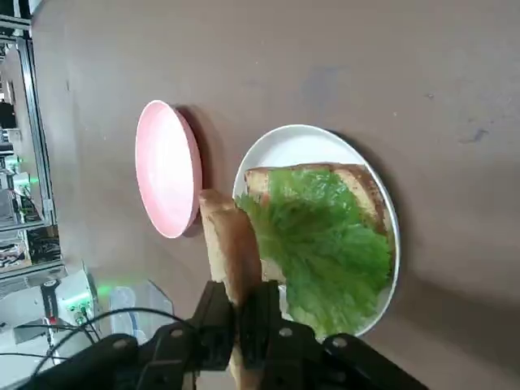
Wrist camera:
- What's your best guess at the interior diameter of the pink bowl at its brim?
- 0.194 m.
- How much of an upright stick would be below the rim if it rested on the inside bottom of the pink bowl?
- 0.022 m.
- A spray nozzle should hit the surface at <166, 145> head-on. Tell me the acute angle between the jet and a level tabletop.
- 86°.
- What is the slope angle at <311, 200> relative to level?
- 16°.
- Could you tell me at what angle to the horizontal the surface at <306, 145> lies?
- 9°.
